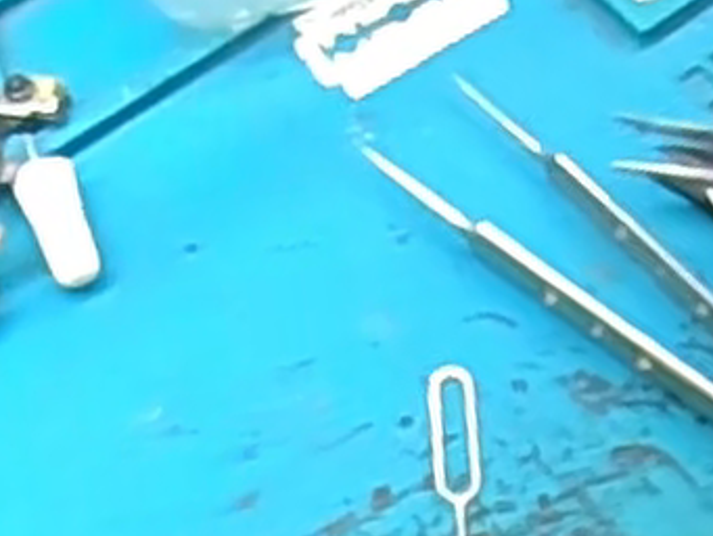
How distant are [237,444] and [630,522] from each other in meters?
0.068

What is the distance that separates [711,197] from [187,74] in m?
0.101

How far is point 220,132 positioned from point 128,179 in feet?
0.065

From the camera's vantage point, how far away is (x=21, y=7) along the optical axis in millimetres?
312

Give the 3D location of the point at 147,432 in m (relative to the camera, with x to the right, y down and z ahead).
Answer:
(-0.036, 0.028, 0.273)

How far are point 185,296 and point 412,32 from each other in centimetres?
7.1

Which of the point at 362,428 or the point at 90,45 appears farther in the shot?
the point at 90,45

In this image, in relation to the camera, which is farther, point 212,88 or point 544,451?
point 212,88

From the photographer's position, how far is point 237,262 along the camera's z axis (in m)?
0.289

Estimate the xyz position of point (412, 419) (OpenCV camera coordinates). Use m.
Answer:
(0.010, 0.026, 0.273)

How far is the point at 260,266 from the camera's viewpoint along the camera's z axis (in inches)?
11.38

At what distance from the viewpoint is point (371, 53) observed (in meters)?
0.311

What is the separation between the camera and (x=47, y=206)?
28.7 centimetres

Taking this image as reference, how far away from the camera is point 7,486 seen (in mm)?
269

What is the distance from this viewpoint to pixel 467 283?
28.7 centimetres

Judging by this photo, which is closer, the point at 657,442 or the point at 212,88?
the point at 657,442

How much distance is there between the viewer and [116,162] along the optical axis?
0.295 m

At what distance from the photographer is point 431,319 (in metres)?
0.283

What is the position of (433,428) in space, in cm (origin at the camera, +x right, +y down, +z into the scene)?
(1.3, 2.7, 27.2)
